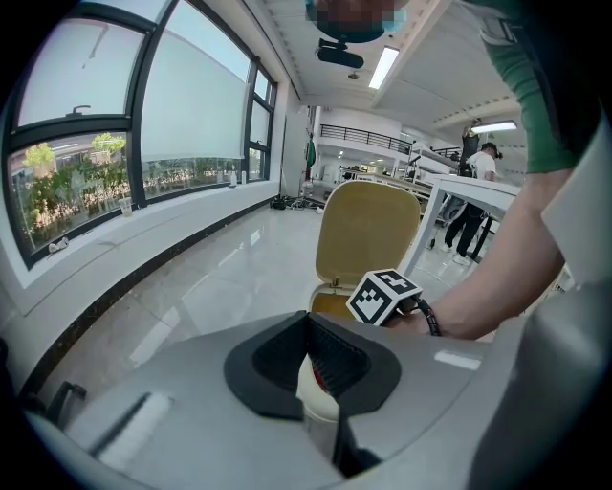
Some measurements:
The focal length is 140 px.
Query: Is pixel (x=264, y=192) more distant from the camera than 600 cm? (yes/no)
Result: no
